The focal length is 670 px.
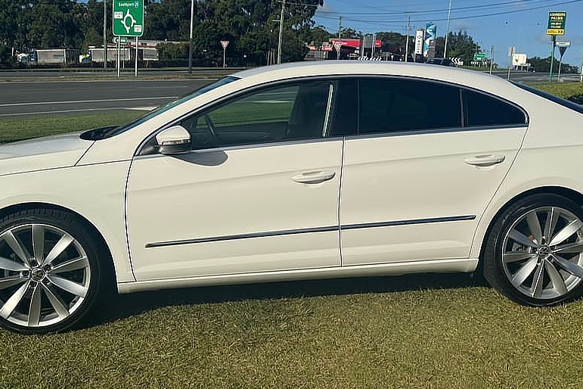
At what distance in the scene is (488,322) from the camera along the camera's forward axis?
409 centimetres

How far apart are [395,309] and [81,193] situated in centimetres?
205

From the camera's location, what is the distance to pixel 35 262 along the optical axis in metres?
3.85

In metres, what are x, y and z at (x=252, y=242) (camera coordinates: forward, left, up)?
(3.95, 0.23, -0.28)

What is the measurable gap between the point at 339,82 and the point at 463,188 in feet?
3.30

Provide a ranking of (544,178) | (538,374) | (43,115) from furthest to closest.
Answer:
(43,115) > (544,178) > (538,374)

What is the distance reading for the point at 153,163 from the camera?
152 inches

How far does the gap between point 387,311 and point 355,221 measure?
26.0 inches

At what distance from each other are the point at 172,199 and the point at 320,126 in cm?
100

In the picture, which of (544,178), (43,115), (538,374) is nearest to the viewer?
(538,374)

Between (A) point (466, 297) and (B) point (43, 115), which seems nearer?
(A) point (466, 297)

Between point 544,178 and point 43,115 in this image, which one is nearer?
point 544,178

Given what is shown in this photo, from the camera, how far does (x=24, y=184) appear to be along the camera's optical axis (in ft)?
12.4

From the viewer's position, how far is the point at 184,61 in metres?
68.8

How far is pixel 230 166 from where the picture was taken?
153 inches

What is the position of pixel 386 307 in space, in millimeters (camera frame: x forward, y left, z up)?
(4303, -605, -720)

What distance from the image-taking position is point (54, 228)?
3815 millimetres

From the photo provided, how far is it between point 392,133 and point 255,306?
4.59 feet

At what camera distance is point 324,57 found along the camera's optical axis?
250 ft

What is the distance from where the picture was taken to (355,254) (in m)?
4.06

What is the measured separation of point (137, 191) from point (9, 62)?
57809mm

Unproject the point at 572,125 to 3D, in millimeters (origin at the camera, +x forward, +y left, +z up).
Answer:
(4290, -1825, 449)

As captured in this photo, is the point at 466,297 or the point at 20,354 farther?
the point at 466,297
